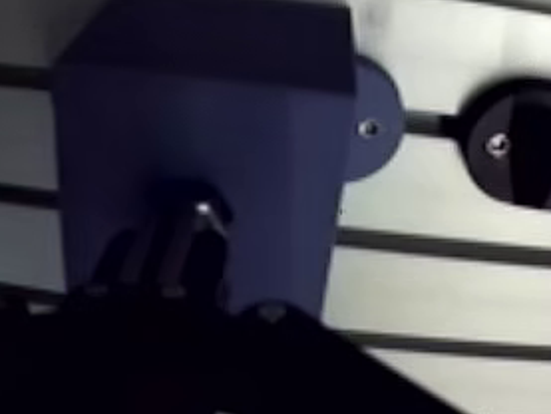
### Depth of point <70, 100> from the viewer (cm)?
about 18.3 centimeters

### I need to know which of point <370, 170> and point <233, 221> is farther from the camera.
point <370, 170>

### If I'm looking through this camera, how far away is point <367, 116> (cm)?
about 24.7 centimeters

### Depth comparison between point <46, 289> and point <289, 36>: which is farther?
point <46, 289>

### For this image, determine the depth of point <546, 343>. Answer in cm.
about 30.6 centimeters

